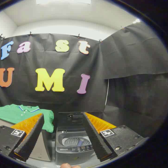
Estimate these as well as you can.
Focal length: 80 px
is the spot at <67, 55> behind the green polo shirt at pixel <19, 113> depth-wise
yes
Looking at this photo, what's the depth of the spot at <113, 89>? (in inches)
~41 in
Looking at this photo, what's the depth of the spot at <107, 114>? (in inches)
~40 in
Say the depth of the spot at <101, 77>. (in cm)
~116 cm
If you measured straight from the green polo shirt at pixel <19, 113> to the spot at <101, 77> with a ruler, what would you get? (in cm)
~114 cm
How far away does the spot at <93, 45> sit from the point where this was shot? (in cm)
~119 cm
